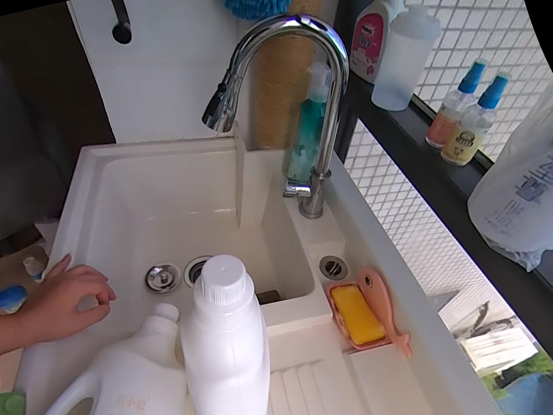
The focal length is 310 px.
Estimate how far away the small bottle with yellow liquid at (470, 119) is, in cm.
44.1
